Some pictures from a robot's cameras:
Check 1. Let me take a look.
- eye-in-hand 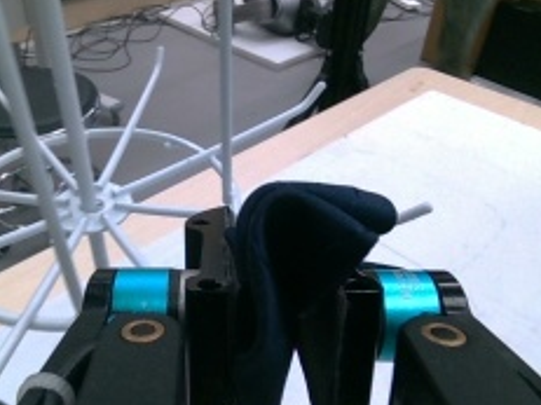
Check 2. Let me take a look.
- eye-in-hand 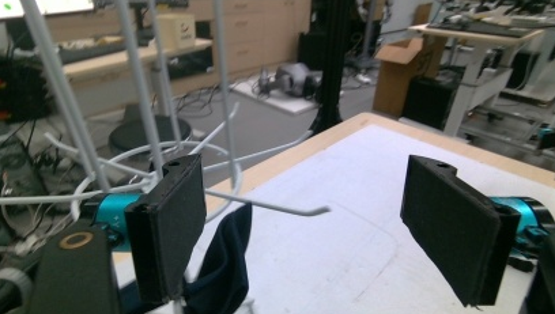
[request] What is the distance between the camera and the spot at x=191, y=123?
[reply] The spot at x=191, y=123 sits about 2174 millimeters away.
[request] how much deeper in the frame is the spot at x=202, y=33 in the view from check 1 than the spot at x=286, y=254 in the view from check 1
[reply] My estimate is 2388 millimeters.
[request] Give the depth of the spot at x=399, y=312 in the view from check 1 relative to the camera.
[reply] Roughly 85 millimeters.
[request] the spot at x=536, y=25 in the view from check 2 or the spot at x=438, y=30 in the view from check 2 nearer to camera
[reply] Looks like the spot at x=536, y=25 in the view from check 2.
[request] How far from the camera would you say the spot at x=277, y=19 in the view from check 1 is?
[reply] Somewhere near 2412 millimeters.
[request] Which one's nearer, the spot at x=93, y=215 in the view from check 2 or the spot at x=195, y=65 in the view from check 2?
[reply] Pretty sure it's the spot at x=93, y=215 in the view from check 2.
